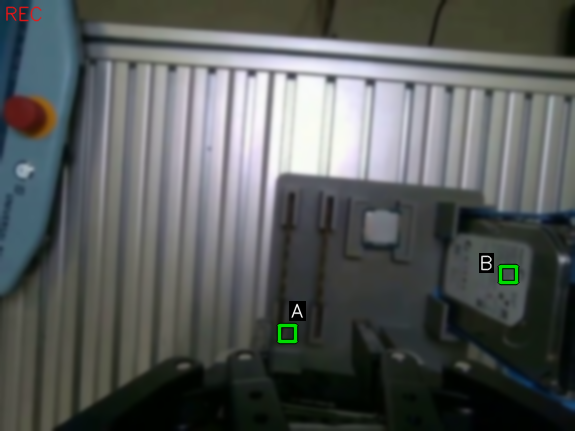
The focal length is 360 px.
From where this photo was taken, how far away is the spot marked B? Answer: 25.0 centimetres
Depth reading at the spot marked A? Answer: 35.4 centimetres
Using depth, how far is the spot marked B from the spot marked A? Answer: 20.3 centimetres
